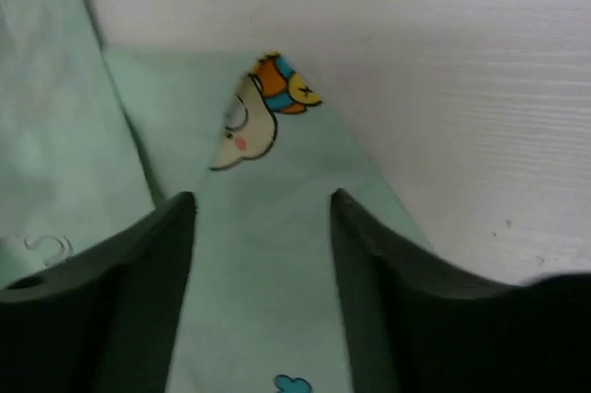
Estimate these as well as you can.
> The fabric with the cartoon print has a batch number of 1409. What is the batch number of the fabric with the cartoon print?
1409
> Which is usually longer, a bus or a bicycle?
A bus is usually longer than a bicycle.
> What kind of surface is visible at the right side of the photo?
It is a pale, whitish surface with faint lines across it.
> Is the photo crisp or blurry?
Rather blurry
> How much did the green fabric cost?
The photo can't tell us what the fabric cost.
